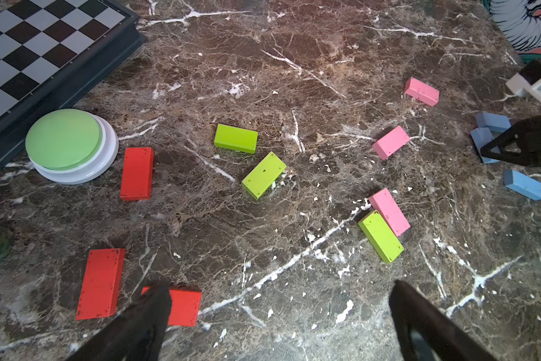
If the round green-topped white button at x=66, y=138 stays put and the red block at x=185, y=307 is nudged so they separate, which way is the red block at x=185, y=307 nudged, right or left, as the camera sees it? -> right
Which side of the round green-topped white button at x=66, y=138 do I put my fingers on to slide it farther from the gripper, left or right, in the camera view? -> right
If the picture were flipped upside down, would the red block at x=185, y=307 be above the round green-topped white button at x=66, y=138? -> yes
